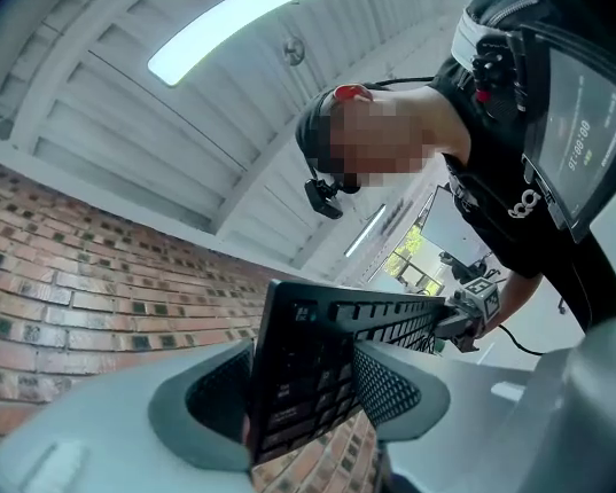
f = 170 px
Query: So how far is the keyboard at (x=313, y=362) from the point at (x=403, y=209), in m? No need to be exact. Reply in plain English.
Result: The distance is about 6.3 meters.
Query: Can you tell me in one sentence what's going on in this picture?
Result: A gripper holds a black keyboard in the foreground while a person in a black shirt with a head-mounted device leans over nearby, in a room with a brick-patterned surface and a white ceiling.
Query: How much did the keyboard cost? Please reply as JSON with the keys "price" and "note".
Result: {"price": null, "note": "The photo doesn't show what the keyboard cost, so I can't tell."}
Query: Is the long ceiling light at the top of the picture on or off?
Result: It's on.
